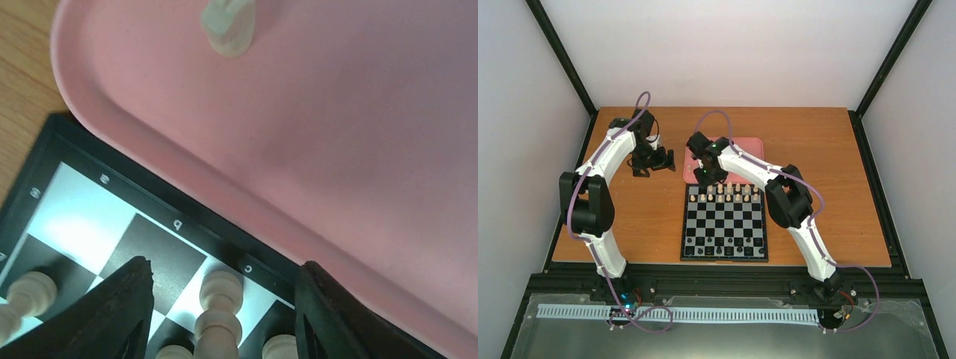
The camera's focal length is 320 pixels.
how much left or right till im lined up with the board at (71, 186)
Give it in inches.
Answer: Maybe 2.3 in to the left.
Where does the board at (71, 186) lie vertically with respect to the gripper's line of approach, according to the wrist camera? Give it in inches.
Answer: The board at (71, 186) is 0.6 in up.
